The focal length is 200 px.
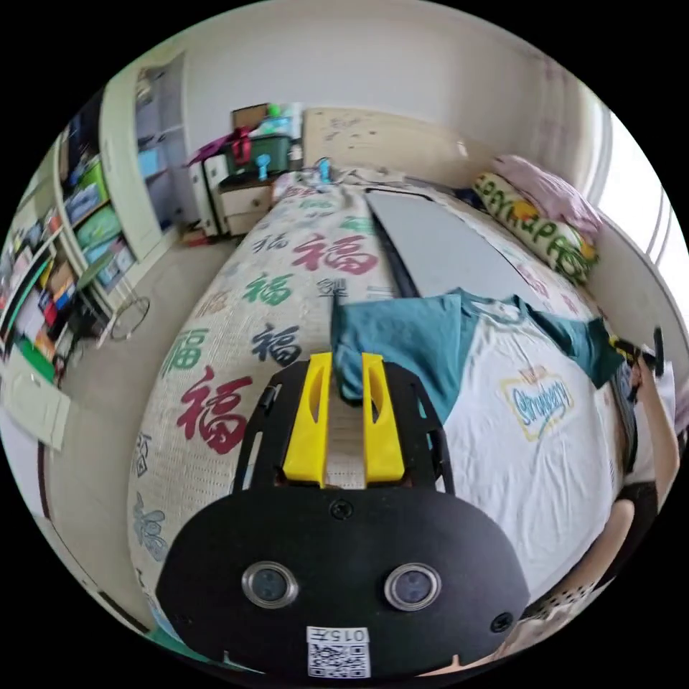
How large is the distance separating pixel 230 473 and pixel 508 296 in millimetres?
1091

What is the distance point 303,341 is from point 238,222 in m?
2.459

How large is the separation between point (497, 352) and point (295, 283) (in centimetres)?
67.9

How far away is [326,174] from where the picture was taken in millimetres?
1641

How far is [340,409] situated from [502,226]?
259.5cm

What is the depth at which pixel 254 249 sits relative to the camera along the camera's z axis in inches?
31.60

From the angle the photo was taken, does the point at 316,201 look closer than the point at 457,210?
Yes

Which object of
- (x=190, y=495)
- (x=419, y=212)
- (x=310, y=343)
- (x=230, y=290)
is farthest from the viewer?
(x=419, y=212)

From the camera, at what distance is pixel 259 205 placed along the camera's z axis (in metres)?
1.813

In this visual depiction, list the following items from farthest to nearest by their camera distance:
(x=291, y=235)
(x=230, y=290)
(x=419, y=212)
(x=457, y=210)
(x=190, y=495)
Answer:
(x=457, y=210), (x=419, y=212), (x=291, y=235), (x=230, y=290), (x=190, y=495)

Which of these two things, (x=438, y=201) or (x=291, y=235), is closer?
(x=291, y=235)

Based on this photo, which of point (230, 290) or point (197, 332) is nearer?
point (197, 332)

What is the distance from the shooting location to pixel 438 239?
91.9 centimetres

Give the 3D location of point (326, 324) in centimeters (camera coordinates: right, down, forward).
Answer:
(-5.4, -7.6, 54.7)

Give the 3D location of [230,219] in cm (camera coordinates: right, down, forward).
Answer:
(-142.0, -163.1, 192.4)

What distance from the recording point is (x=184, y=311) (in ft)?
5.209

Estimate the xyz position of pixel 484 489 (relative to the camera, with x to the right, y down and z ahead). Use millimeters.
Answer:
(285, 283, 298)

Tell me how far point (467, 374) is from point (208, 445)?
24.30 inches

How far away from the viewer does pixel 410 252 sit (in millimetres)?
789

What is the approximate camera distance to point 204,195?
171.7 cm

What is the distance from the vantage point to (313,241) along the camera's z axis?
2.770 ft

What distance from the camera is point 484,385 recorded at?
0.434 metres

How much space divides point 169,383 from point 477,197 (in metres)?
3.317
